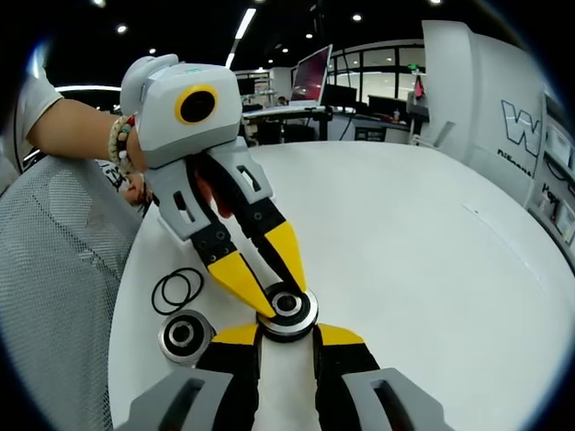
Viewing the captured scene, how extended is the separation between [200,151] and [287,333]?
0.139m

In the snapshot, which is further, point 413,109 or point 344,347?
point 413,109

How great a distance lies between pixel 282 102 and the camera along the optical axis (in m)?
4.274

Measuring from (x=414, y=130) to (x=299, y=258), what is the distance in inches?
97.06

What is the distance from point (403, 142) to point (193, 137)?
2.433m

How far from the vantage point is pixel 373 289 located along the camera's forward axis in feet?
0.483

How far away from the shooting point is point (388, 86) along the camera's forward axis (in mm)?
2467

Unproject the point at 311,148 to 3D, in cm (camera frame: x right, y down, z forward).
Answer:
(6.9, -19.2, 53.0)

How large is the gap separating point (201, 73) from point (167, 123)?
0.116 ft

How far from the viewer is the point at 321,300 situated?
142mm

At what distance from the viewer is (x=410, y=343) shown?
0.100m

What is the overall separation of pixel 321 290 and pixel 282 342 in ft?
0.180

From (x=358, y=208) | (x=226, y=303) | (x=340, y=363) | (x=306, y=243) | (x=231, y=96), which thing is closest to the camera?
(x=340, y=363)

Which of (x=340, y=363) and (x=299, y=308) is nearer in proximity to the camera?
(x=340, y=363)

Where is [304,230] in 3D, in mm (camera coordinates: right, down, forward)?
(19, 16, 217)

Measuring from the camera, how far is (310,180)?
33.4cm

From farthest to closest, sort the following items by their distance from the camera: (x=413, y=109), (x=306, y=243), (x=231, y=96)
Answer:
(x=413, y=109)
(x=306, y=243)
(x=231, y=96)

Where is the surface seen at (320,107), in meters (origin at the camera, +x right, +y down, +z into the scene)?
(0.103, -0.348, 0.547)

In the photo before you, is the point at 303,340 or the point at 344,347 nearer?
the point at 344,347

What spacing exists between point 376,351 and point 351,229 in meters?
0.142

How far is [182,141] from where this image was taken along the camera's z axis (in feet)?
0.338

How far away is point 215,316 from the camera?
128 millimetres

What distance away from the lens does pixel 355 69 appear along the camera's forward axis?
3001mm
